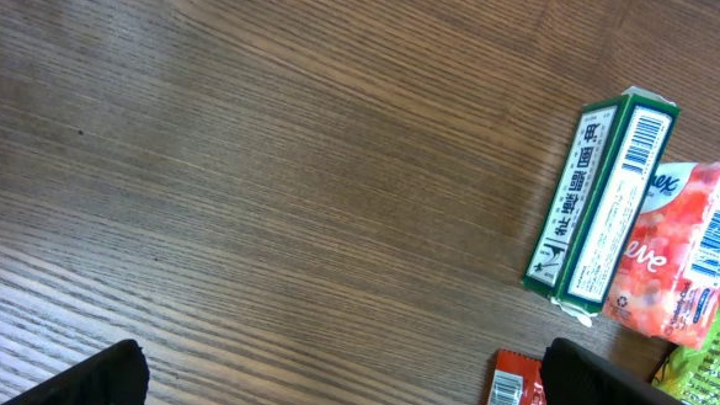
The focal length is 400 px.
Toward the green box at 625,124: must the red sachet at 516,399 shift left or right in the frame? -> Right.
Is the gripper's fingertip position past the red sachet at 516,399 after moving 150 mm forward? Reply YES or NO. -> YES.
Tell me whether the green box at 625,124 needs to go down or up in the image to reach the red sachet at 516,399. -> Down.
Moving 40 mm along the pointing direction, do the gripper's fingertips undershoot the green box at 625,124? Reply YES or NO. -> YES.
